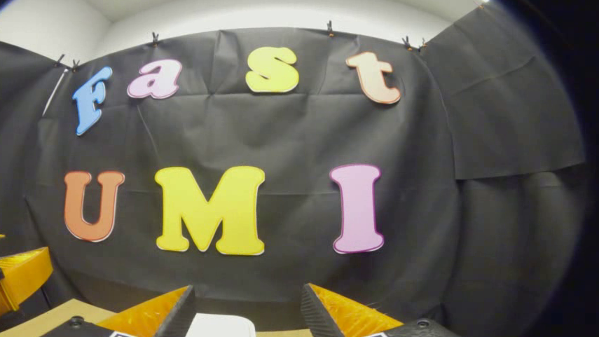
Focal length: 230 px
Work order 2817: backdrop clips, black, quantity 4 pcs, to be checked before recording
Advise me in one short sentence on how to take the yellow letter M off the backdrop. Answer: Hold it by its edges and peel it away slowly so that neither the letter nor the cloth gets damaged.
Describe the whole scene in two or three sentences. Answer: A wide-angle view shows a black cloth backdrop hung up with clips, with colorful cut-out letters on it spelling "Fast UMI". Two black and orange gripper fingers reach in from the bottom edge, with a white object between them. Another orange piece is partly visible at the left edge.
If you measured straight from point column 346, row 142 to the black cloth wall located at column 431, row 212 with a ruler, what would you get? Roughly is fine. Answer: 41 cm.
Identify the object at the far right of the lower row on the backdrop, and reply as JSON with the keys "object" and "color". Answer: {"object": "cut-out letter I", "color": "light purple"}
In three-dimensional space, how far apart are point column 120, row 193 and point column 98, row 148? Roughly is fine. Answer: 25 cm.
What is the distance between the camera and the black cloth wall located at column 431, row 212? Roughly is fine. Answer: 67 cm.
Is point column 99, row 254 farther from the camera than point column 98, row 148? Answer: No.
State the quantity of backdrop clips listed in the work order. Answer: 4 pcs
